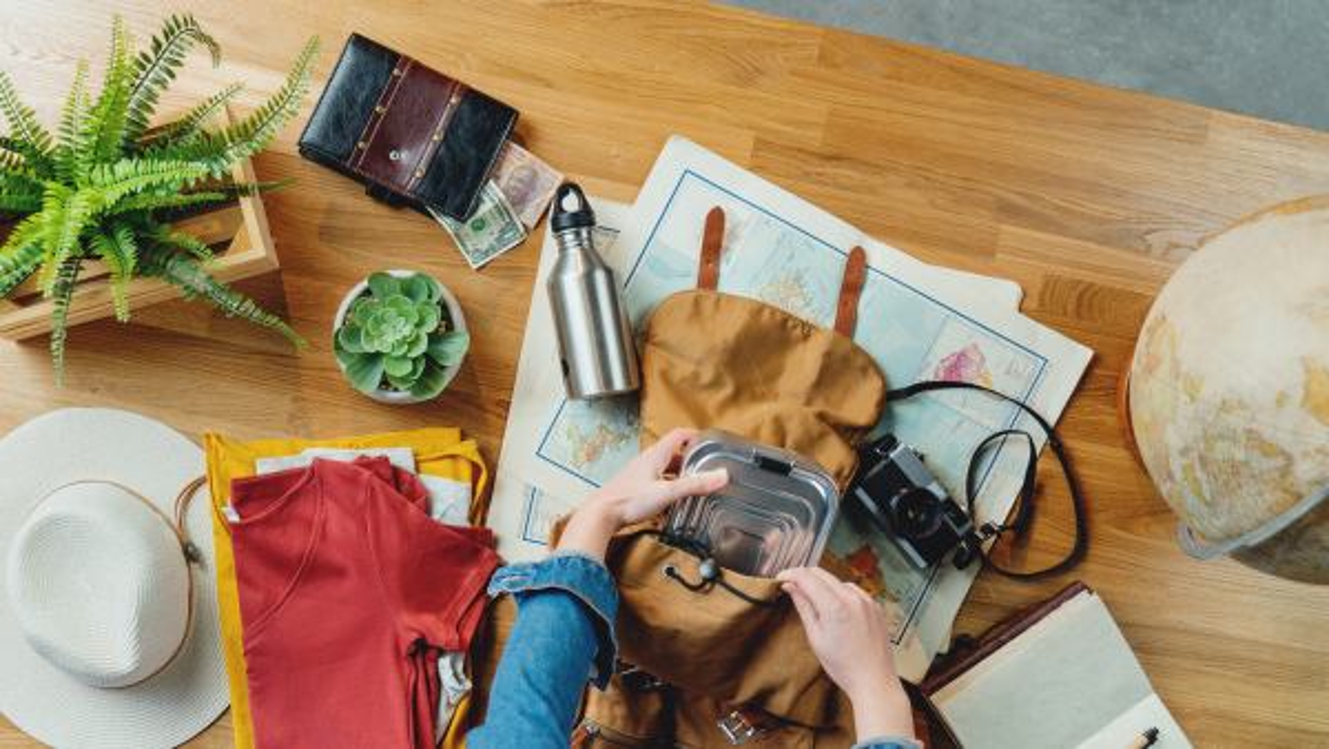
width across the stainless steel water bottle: 6.3 cm.
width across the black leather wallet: 17.6 cm.
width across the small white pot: 12.7 cm.
